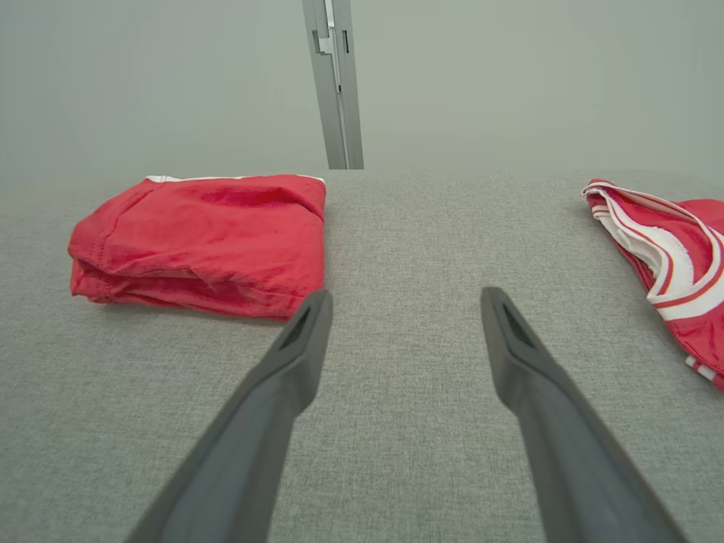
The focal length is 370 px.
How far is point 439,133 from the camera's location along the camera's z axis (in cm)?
71.6

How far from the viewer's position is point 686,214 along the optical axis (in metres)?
0.27

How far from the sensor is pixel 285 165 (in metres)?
0.80

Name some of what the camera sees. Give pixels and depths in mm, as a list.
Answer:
- red garment (204, 241): 268 mm

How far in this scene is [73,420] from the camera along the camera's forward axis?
0.689 ft

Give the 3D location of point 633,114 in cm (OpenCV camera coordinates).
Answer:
(49.8, -29.0, 63.5)

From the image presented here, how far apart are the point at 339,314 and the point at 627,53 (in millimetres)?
700

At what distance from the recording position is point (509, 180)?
398 mm

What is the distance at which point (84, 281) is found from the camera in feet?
0.80

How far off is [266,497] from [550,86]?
0.76m

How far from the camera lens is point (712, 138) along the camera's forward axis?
0.63 meters

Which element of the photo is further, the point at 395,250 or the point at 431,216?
the point at 431,216

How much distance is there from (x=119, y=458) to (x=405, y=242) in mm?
228

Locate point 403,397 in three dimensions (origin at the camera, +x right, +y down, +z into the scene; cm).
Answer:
(2.2, 6.8, 19.8)

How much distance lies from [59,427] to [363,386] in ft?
0.55

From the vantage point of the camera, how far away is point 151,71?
2.431ft

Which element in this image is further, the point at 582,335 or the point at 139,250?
the point at 139,250

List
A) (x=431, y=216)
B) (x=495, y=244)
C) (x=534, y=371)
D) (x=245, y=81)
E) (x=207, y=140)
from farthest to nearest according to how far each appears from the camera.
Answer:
(x=207, y=140) → (x=245, y=81) → (x=431, y=216) → (x=495, y=244) → (x=534, y=371)
